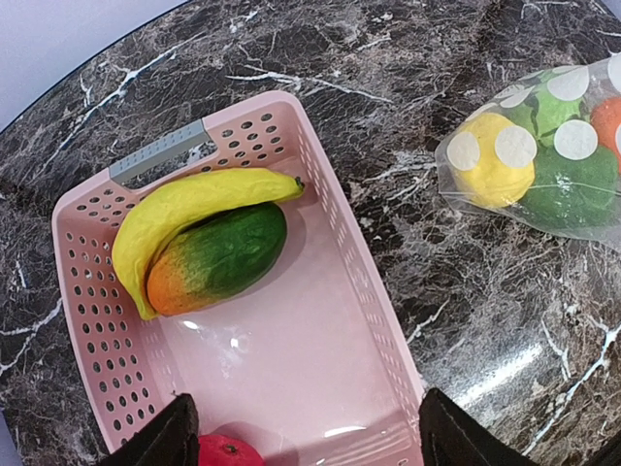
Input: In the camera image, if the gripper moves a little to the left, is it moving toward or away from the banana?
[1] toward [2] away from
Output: 1
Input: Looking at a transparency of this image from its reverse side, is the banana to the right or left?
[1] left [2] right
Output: 2
